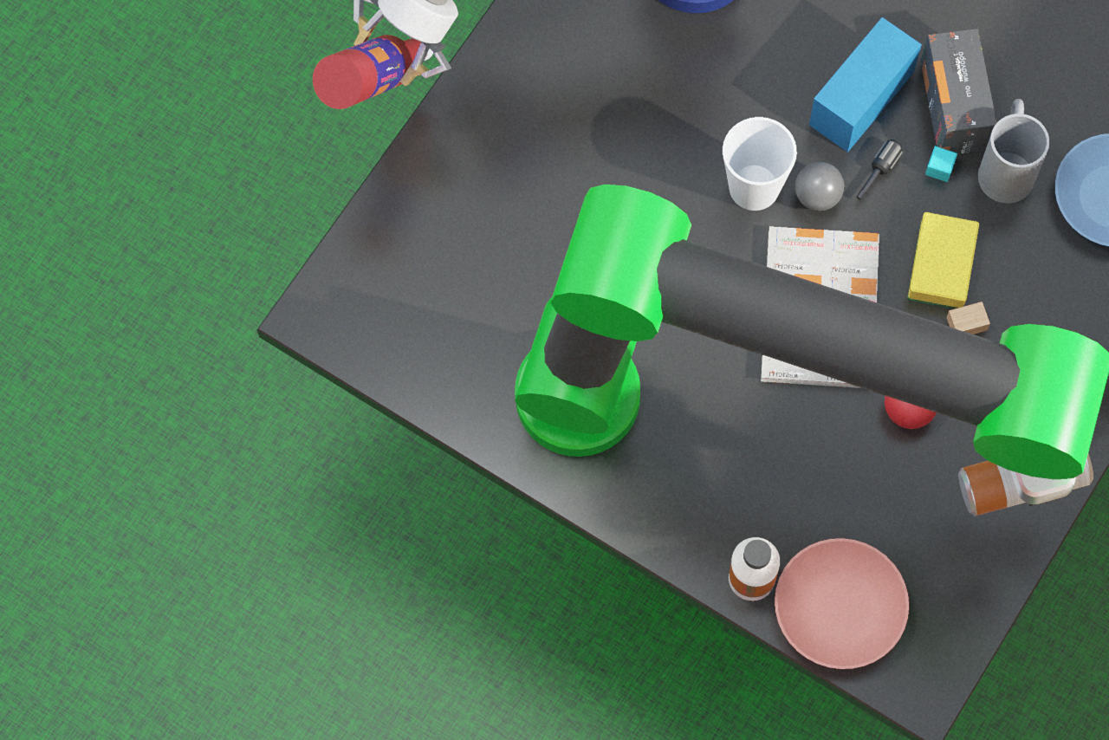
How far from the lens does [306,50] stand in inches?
158.32

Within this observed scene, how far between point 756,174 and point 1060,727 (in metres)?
1.02

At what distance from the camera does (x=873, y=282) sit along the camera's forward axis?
3.06 metres

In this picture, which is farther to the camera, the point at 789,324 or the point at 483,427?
the point at 483,427

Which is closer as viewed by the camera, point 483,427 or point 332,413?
point 483,427

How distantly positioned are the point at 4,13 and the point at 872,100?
1.57m

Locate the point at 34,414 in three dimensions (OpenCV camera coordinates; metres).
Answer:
(-0.753, 0.065, 3.838)

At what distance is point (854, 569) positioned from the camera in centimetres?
295.4

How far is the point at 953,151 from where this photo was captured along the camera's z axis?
3114 mm

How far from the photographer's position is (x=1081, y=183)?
3.11 metres

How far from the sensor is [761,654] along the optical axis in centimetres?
370.9

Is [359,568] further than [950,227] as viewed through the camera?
Yes

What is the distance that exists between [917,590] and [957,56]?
2.060ft

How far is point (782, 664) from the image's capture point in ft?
12.15

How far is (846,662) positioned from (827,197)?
54.2 centimetres

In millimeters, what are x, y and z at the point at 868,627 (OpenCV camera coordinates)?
(348, 286, 2937)

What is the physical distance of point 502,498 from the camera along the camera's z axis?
3.79 meters
